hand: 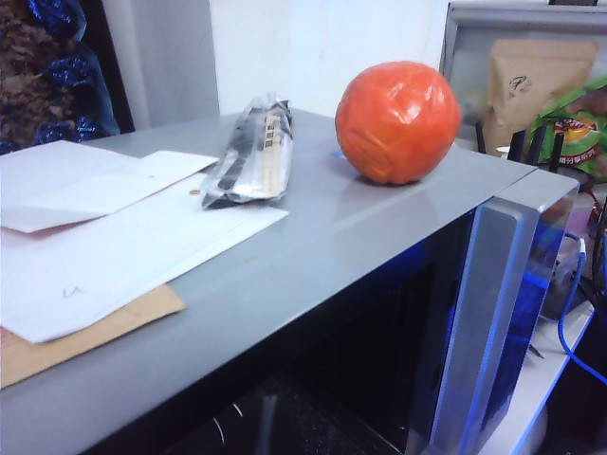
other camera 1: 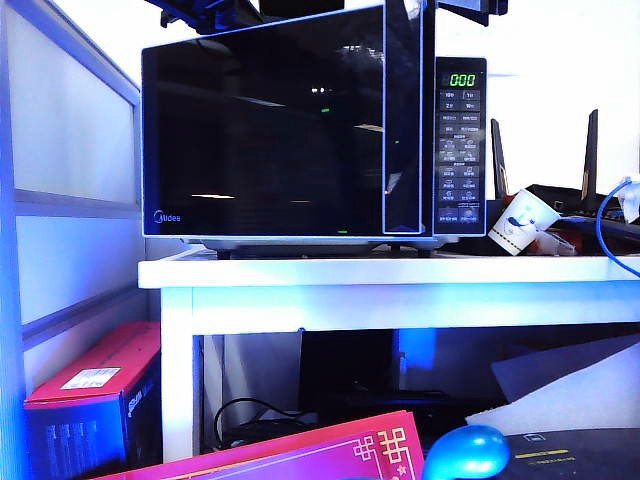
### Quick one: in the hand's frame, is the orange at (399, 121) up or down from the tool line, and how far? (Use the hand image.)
up: 1.5 cm

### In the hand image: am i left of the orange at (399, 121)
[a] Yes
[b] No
a

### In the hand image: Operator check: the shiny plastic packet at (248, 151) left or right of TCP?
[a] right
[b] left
b

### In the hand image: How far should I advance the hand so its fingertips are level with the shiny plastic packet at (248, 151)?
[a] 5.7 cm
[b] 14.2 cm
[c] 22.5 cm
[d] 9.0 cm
c

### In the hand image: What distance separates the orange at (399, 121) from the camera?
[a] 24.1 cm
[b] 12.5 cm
a

